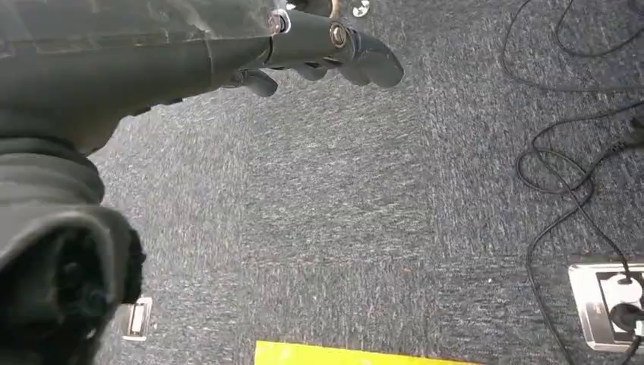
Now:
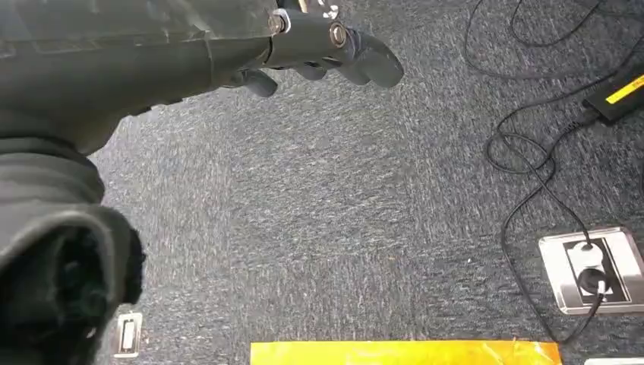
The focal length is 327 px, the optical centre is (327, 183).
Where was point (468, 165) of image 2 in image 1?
[496, 179]
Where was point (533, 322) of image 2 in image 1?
[556, 353]
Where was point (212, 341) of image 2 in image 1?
[218, 334]
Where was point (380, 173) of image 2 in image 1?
[401, 180]
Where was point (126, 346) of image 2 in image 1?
[135, 329]
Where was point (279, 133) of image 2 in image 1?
[300, 129]
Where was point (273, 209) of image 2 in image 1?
[288, 207]
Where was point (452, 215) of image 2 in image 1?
[475, 231]
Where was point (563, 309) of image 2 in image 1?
[591, 344]
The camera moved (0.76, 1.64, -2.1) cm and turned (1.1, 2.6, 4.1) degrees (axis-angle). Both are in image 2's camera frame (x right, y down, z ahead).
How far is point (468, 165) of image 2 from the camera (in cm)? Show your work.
Same point in image 1: (496, 179)
Lens distortion: small
Without the rotation = (496, 179) rotated by (-1.1, -2.6, -4.1) degrees = (477, 174)
Parallax in x = 477 − 468 = 9 px, too small to triangulate
Depth ≈ 58.2 cm
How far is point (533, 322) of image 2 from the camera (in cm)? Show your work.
Same point in image 1: (556, 353)
Lens distortion: small
Without the rotation = (556, 353) rotated by (-1.1, -2.6, -4.1) degrees = (548, 340)
Parallax in y = 340 − 322 = 18 px
Pixels from centre = 340 − 183 = 157 px
Depth = (focal length × move down − pixels from centre × move ahead) / parallax = (327 × 1.64 − 157 × (-2.1)) / 18 = (536.28 − (-329.7)) / 18 = 865.98 / 18 = 48.1 cm
